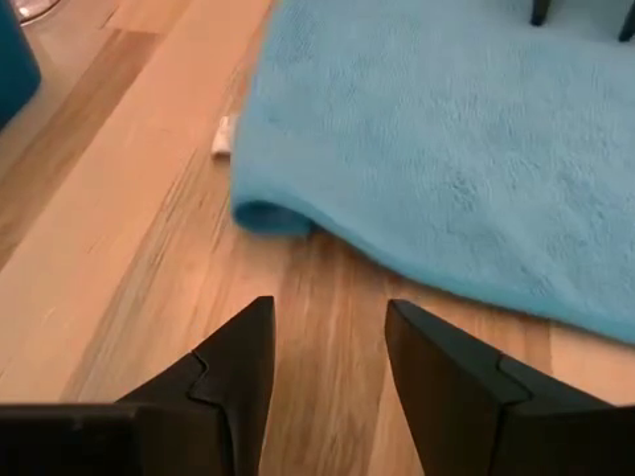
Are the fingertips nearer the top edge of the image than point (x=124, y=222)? no
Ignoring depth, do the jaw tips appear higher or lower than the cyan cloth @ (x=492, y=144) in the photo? lower
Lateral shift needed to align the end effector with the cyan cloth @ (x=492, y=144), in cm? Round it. right 7
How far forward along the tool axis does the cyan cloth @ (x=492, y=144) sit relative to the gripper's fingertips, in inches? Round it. 3
